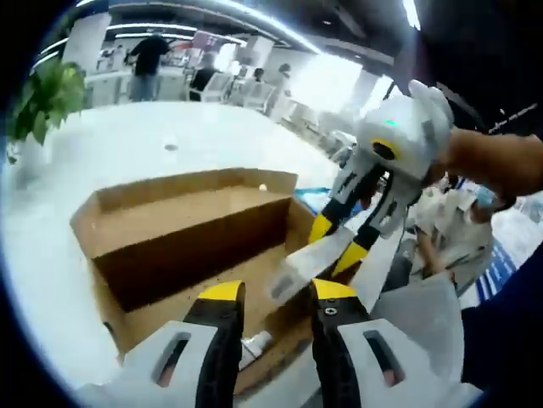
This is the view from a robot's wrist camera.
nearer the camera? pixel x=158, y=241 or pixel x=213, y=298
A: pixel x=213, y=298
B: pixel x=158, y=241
A
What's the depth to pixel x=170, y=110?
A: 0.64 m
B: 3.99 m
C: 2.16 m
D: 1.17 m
A
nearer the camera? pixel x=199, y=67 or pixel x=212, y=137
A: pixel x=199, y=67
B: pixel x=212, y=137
B
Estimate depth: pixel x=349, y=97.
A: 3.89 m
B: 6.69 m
A
